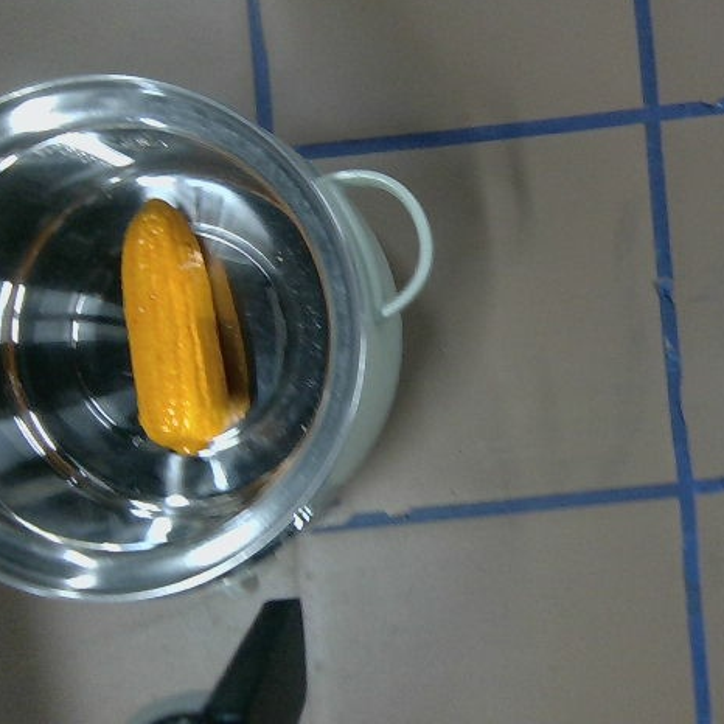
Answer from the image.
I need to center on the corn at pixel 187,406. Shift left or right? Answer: Left.
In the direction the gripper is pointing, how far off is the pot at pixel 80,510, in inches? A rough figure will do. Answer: Approx. 8in.
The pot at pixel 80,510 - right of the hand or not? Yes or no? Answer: No.
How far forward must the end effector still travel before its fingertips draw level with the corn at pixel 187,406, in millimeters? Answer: Approx. 210mm.
